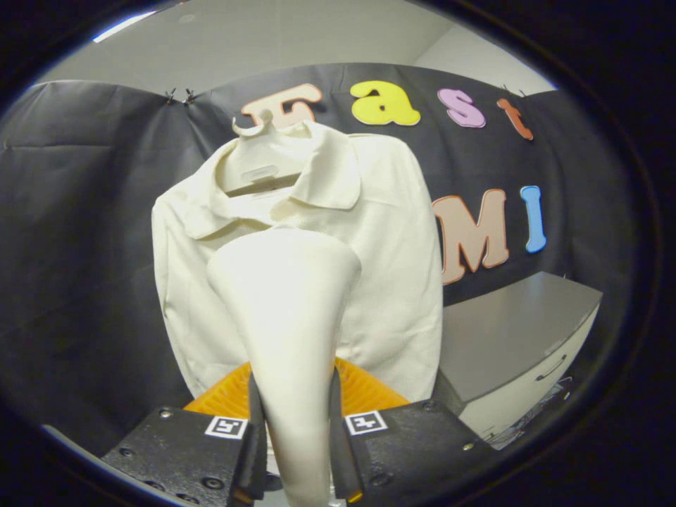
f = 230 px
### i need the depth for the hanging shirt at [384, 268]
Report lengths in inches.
10.1 inches

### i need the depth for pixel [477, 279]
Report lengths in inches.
26.7 inches

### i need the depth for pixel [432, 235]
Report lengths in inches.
10.6 inches

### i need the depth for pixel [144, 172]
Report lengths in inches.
17.3 inches

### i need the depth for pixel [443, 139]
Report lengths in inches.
24.2 inches

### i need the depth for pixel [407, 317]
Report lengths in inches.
10.2 inches

